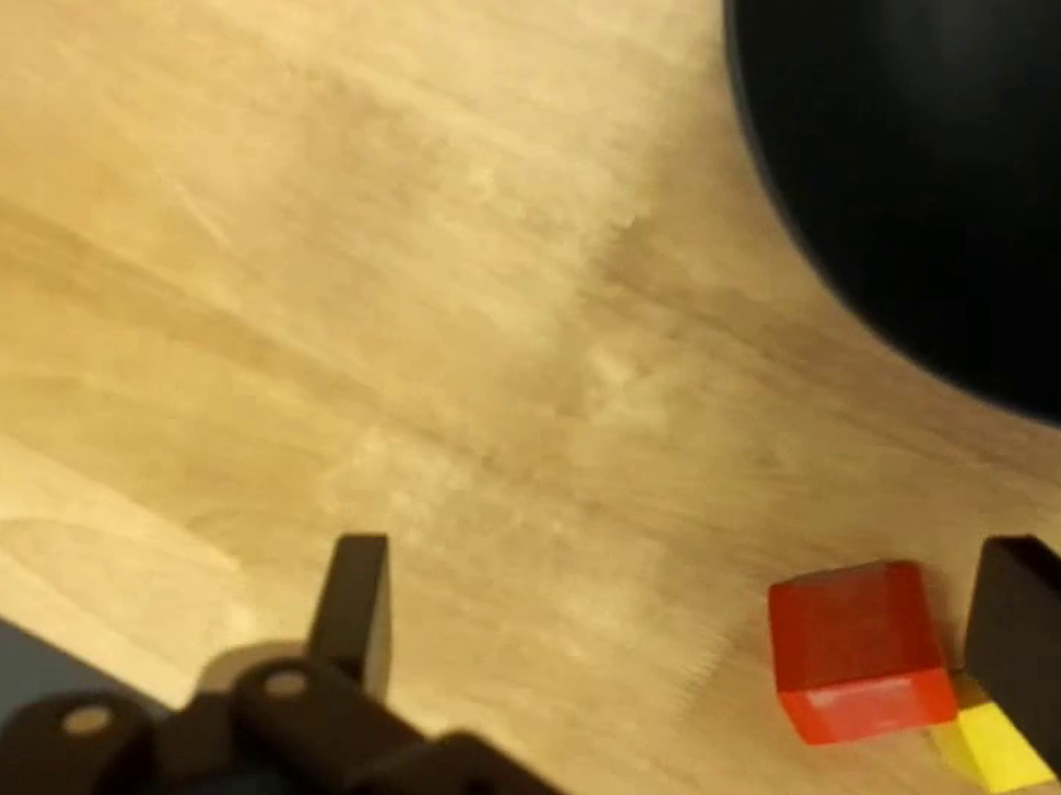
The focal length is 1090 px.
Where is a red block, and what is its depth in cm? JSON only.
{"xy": [864, 687], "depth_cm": 26.8}
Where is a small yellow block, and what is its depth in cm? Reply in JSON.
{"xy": [983, 746], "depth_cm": 28.0}
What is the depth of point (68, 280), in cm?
32.7
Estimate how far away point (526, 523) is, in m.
0.317
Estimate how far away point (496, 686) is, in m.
0.342
